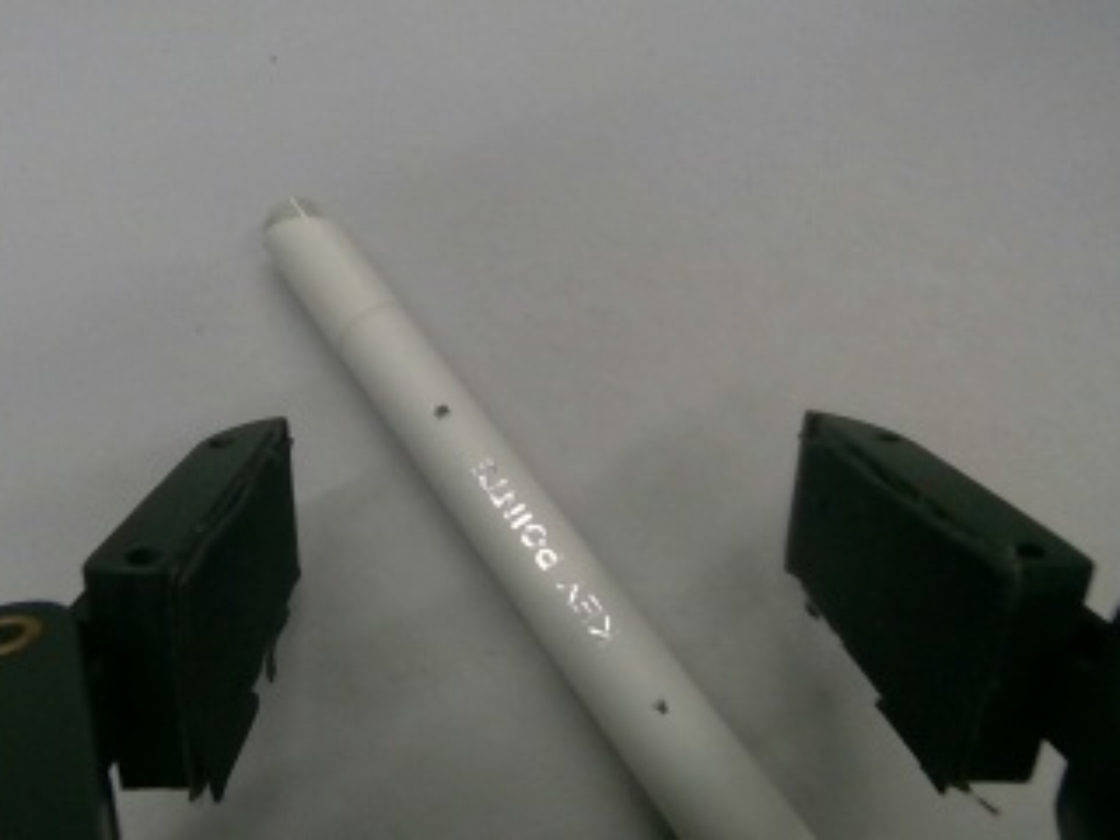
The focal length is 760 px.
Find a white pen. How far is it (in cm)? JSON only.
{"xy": [694, 768], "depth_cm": 8.0}
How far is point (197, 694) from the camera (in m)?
0.064
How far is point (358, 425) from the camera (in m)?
0.121
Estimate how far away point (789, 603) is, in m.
0.109
